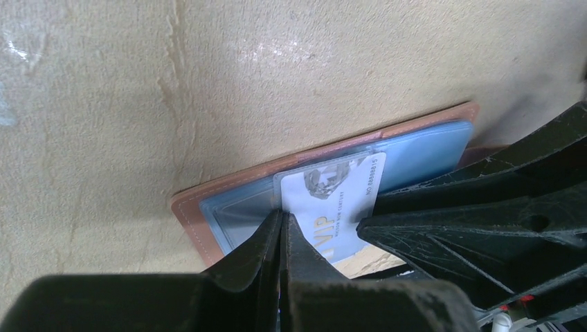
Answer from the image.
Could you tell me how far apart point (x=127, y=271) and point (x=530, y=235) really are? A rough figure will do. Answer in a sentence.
In the real scene, point (x=127, y=271) and point (x=530, y=235) are separated by 7 inches, point to point.

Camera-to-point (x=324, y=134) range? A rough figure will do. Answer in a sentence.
Relative to the camera, point (x=324, y=134) sits at a depth of 5 inches.

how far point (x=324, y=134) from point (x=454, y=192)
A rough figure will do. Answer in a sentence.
Measured in 3D, the distance from point (x=324, y=134) to point (x=454, y=192) is 3 inches.

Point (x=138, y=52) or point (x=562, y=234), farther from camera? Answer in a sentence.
Of point (x=138, y=52) and point (x=562, y=234), the camera is farther from point (x=562, y=234).

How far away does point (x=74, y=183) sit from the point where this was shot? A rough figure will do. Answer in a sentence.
The estimated depth of point (x=74, y=183) from the camera is 4 inches.

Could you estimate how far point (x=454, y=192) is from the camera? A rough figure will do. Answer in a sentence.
Measured from the camera, point (x=454, y=192) is 6 inches away.

